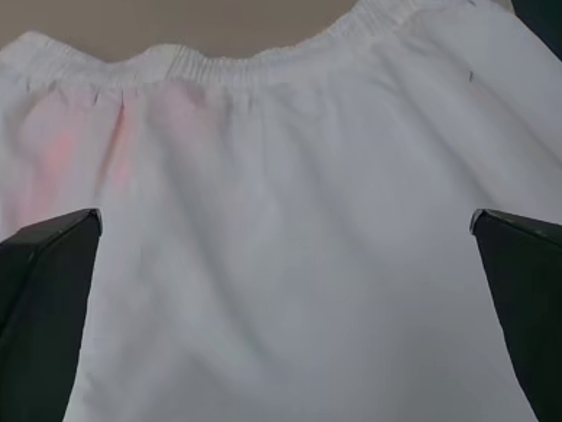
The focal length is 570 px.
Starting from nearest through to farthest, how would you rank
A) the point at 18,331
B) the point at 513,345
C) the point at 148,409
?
the point at 18,331, the point at 513,345, the point at 148,409

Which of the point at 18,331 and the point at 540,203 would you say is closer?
the point at 18,331

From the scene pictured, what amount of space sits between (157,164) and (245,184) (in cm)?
4.4

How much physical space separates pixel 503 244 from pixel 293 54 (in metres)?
0.216

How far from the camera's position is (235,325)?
0.226 m

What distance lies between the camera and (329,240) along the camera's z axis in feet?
0.787

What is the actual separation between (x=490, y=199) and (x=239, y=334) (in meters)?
0.112

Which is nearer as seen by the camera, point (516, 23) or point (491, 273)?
point (491, 273)

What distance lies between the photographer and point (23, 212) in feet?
0.855

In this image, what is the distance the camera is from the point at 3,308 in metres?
0.064

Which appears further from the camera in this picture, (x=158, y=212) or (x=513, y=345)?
(x=158, y=212)

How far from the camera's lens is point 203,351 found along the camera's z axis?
22.2cm

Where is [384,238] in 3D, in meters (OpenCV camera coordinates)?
(0.041, 0.011, 0.236)

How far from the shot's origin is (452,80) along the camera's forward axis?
26.2 cm

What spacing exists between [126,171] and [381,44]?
13.7 centimetres

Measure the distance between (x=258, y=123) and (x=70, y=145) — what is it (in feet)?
0.316

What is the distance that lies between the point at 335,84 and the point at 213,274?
0.110 meters

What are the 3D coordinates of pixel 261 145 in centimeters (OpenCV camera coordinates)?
(-0.9, -3.1, 26.8)

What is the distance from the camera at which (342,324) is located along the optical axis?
0.724 feet

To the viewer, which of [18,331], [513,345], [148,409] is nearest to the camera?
[18,331]

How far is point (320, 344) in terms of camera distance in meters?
0.218

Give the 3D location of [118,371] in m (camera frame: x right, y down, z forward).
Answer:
(-0.063, 0.062, 0.217)

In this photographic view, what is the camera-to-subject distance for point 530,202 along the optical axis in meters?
0.228
